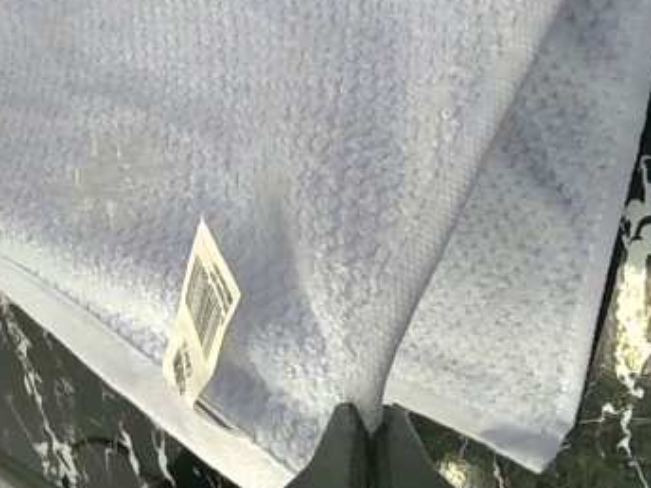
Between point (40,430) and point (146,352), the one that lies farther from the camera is point (40,430).
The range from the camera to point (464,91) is 6.1 in.
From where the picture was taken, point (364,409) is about 5.3 in away.
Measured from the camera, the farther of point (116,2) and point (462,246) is point (116,2).
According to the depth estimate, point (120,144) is 8.3 in from the camera.
